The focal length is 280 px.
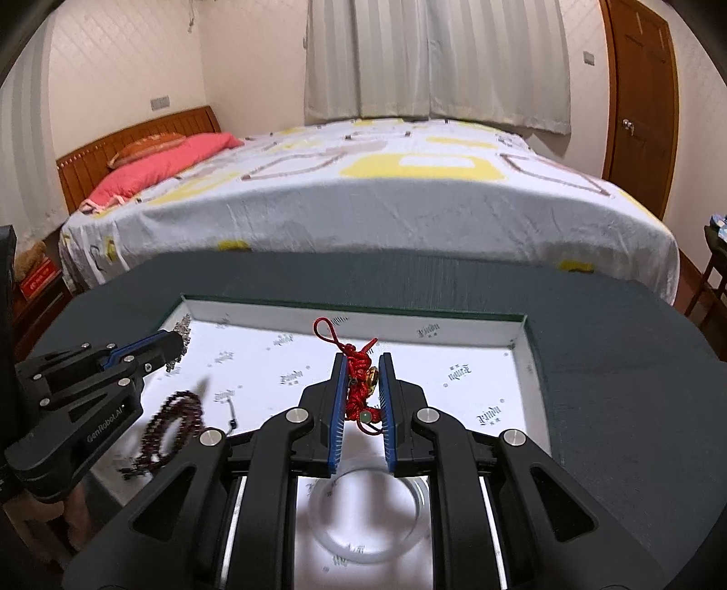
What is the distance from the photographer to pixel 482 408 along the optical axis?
0.555ft

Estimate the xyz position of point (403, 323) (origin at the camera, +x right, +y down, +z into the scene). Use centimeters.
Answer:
(3.1, 2.4, 21.5)

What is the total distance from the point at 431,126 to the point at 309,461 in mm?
1362

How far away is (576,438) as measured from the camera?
137 millimetres

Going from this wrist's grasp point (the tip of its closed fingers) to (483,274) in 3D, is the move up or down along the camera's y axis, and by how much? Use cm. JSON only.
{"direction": "up", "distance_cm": 5.8}

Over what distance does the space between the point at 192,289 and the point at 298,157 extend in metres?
0.47

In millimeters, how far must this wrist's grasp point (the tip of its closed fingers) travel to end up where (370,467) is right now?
72

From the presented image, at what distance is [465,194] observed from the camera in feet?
1.12

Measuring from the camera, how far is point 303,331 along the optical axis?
24.1 cm

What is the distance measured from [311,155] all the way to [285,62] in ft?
4.65

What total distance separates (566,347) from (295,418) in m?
0.25

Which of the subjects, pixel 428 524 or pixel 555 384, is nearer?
pixel 428 524

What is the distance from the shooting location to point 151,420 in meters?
0.16

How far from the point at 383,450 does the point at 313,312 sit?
12.1cm

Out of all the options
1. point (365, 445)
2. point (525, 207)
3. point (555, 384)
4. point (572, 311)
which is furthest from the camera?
point (525, 207)

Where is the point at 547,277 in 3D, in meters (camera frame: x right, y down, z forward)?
(0.239, -0.020, 0.308)

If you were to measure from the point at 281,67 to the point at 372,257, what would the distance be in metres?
1.86

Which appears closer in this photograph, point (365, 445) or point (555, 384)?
point (365, 445)

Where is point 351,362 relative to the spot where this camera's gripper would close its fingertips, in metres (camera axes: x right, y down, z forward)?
(-0.007, -0.005, -0.006)

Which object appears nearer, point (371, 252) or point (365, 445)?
point (365, 445)

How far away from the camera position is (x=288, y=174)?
1.599 feet

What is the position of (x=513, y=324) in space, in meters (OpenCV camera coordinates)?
(0.115, 0.024, 0.192)

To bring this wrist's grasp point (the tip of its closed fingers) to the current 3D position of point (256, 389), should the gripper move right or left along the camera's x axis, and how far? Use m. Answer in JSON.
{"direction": "left", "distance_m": 0.085}

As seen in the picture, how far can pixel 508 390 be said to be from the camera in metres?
0.18

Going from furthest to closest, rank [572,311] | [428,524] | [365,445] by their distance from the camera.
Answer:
[572,311] > [365,445] > [428,524]

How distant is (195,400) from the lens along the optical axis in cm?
18.2

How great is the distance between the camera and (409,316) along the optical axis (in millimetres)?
210
